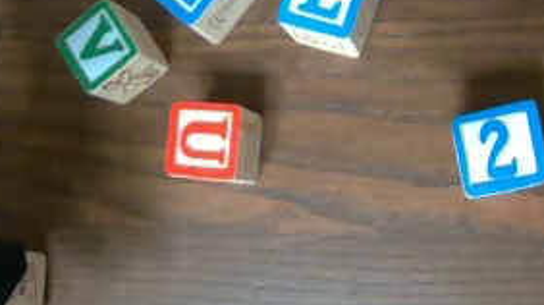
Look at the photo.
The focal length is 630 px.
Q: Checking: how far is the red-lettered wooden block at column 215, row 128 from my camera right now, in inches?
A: around 9.8 inches
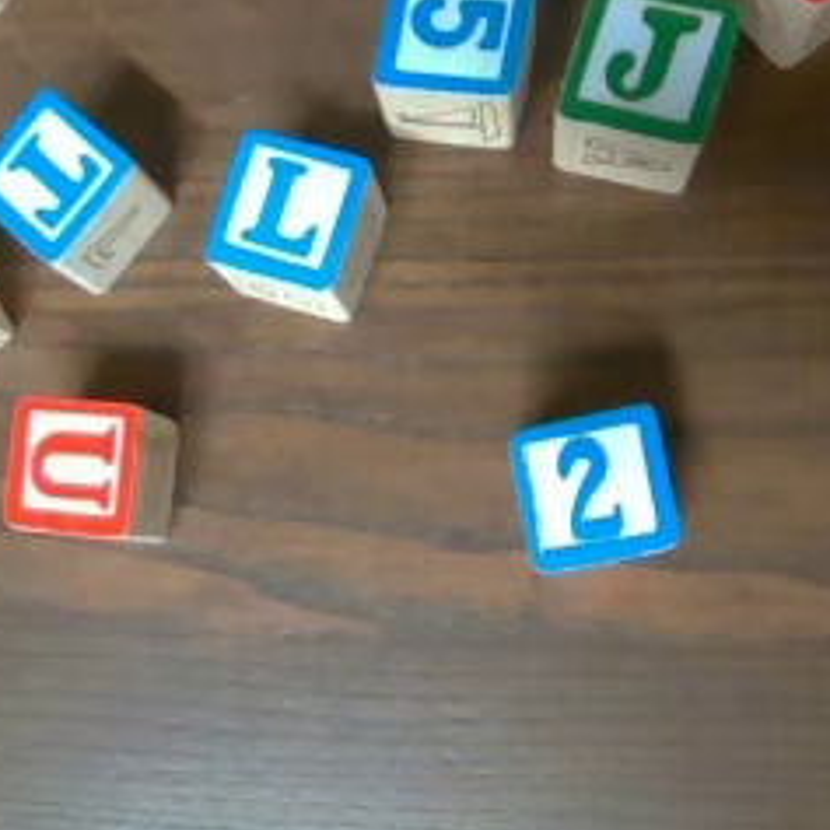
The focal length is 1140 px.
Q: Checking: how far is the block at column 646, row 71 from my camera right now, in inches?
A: around 8.9 inches
